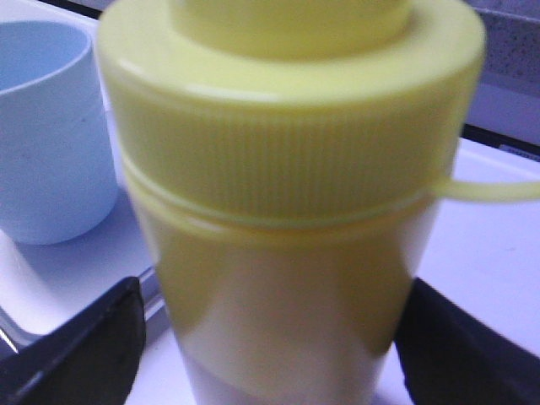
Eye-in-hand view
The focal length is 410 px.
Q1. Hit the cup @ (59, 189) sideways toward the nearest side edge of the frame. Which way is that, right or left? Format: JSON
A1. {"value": "left"}

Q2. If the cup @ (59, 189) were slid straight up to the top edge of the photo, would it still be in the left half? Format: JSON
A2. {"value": "yes"}

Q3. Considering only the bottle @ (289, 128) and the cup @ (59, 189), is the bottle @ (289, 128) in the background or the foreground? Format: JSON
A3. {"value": "the foreground"}

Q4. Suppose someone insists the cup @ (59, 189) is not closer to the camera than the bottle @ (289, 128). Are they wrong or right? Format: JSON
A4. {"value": "right"}

